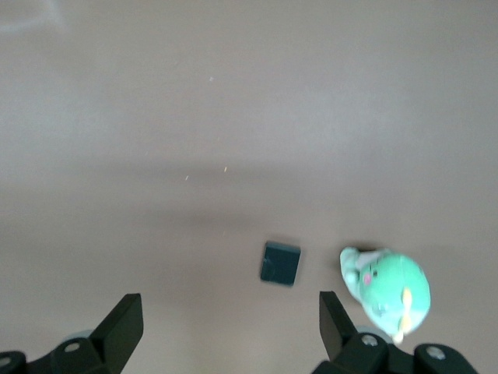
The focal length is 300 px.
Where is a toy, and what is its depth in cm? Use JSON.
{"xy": [383, 278], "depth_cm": 44.8}
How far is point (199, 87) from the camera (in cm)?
59.4
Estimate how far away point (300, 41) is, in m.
0.562
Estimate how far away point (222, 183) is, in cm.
61.5
